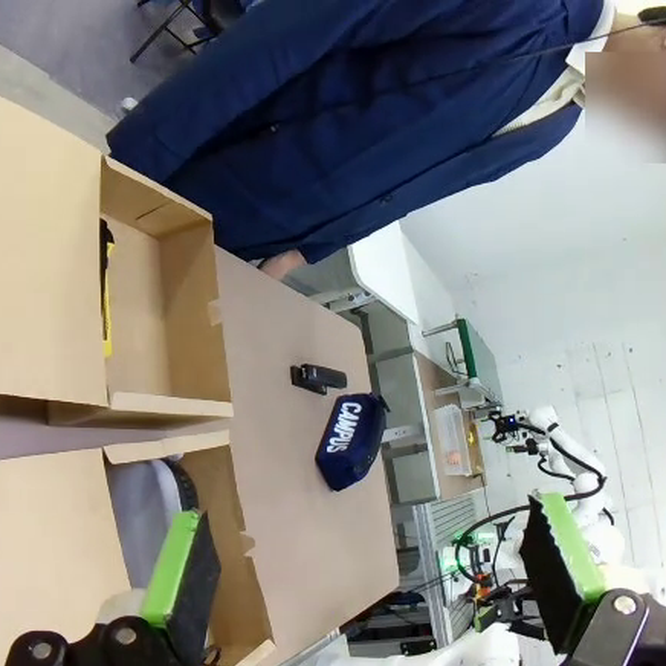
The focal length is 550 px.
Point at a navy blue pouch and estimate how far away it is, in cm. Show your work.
Position in the image: (349, 449)
Opposite edges: (325, 431), (377, 451)
Apparent span = √((377 − 325)² + (451 − 431)²) = 56 px
Physical span ≈ 10.5 cm
Distance = focal length × physical span ÷ apparent span = 550 × 10.5 ÷ 56 = 103.1 cm
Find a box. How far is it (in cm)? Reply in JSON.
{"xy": [12, 194], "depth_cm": 35.5}
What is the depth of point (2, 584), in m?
0.281
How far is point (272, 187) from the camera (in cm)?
75.4
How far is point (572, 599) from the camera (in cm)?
10.1
